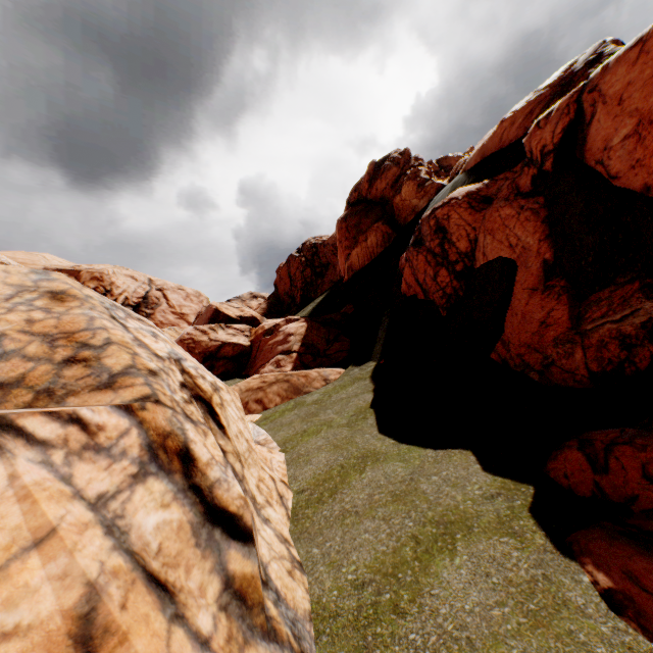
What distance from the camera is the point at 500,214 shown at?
11930 millimetres

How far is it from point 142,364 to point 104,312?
1.63 metres

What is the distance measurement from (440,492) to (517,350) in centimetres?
557

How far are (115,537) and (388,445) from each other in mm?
7304

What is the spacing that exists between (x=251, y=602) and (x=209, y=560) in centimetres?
76

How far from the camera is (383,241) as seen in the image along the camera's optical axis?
2884 centimetres

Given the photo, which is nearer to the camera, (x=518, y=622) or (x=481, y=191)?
(x=518, y=622)

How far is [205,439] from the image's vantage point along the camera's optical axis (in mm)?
5031

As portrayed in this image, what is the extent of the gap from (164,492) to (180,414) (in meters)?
1.22

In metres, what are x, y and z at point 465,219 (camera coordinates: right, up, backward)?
(5.72, 4.38, -13.41)

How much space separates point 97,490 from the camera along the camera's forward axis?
132 inches

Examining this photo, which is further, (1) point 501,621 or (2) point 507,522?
(2) point 507,522

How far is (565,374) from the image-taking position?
8.80 meters

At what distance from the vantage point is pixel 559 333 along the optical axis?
8984 mm

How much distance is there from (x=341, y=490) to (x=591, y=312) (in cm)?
784

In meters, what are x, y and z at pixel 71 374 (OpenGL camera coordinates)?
(-3.53, -0.67, -4.53)

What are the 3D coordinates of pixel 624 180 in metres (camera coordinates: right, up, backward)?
(7.88, 3.86, -8.62)

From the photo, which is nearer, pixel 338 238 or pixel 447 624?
pixel 447 624

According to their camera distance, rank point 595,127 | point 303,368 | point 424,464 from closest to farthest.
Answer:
point 424,464, point 595,127, point 303,368

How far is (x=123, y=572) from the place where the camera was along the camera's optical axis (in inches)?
115

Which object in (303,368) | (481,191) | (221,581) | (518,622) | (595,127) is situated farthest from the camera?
(303,368)

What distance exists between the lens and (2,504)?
2.65m

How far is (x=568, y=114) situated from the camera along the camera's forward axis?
10039 mm
